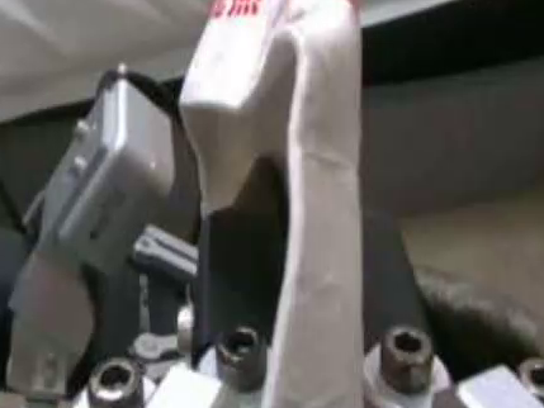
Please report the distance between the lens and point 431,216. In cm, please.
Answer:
107.3 cm
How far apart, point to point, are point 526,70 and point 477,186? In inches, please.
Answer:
6.5 in
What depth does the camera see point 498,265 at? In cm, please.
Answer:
98.8 cm
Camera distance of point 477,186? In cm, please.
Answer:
108.6 cm
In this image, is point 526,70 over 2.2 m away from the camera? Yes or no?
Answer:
No
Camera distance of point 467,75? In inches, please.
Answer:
39.9 in
